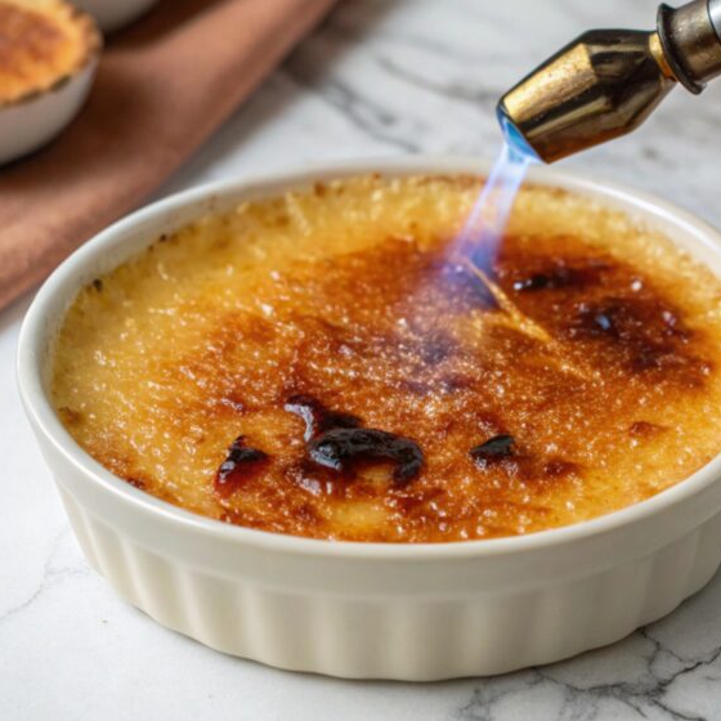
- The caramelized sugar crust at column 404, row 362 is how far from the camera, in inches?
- 16.3 inches
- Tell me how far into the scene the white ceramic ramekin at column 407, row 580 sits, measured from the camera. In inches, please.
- 14.0 inches
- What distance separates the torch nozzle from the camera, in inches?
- 14.8 inches
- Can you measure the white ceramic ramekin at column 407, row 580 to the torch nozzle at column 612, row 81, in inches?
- 3.6 inches
